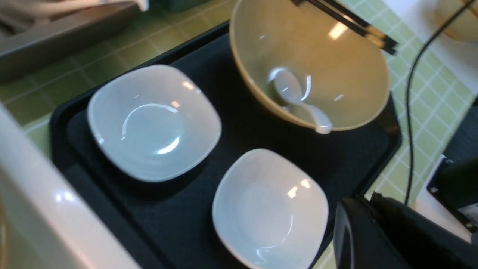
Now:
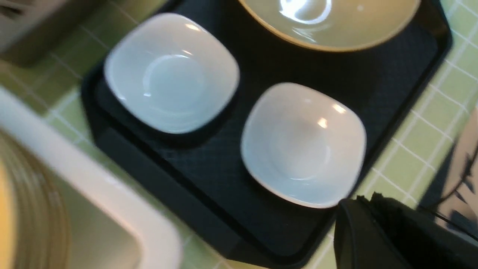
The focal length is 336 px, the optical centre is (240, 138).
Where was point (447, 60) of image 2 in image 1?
[396, 155]
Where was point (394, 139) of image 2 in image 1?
hidden
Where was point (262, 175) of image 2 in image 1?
[229, 236]
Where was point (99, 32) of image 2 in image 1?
[85, 68]
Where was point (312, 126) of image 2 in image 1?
[282, 195]
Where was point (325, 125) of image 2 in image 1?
[294, 196]
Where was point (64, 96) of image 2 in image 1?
[33, 121]
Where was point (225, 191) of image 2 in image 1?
[187, 249]
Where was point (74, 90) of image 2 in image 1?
[45, 118]
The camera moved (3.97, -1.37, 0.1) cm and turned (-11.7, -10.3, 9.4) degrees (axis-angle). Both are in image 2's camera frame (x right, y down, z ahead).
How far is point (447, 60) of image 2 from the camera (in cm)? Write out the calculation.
Same point in image 1: (396, 155)
Lens distortion: small
Corrected for the turn = (396, 155) rotated by (11.7, 10.3, -9.4) degrees = (476, 49)
Disparity in x = 476 - 447 = 29 px
Pixels from centre = 476 - 240 = 236 px
Depth = (focal length · move right - pixels from centre · move ahead) / disparity = (336 · 3.97 - 236 · 0.1) / 29 = (1333.92 - 23.6) / 29 = 1310.32 / 29 = 45.2 cm
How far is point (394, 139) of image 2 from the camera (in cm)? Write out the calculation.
Same point in image 1: hidden, so can't triangulate
Depth ≈ 40.4 cm
